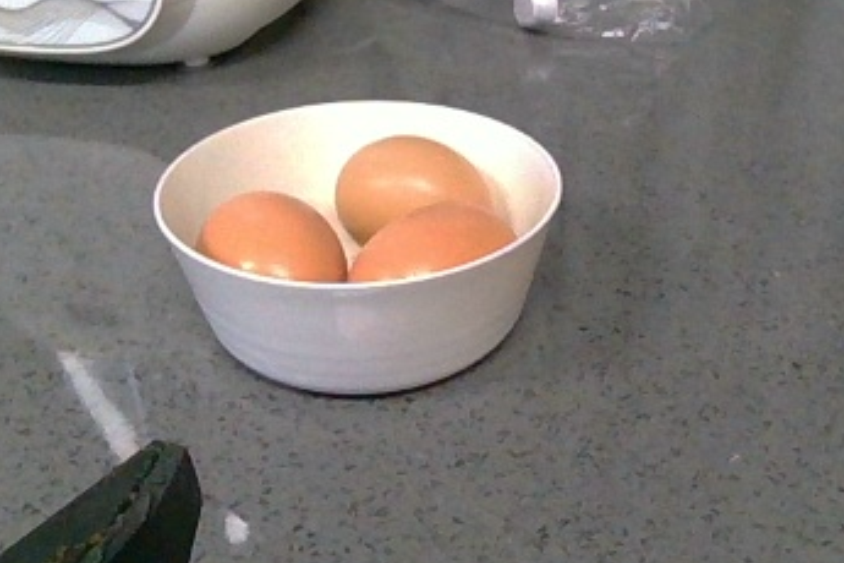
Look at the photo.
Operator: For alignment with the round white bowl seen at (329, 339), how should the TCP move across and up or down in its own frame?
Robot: In gripper coordinates, pointing the fingers straight at the round white bowl seen at (329, 339) calls for a shift of 5.2 cm to the left and 7.6 cm down.
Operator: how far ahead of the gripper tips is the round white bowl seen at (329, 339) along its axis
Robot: 13.2 cm ahead.
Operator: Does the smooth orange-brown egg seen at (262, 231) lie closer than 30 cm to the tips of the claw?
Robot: yes
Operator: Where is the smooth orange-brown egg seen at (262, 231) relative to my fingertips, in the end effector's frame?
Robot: It's 7.3 cm to the left, 6.0 cm down and 16.0 cm forward.
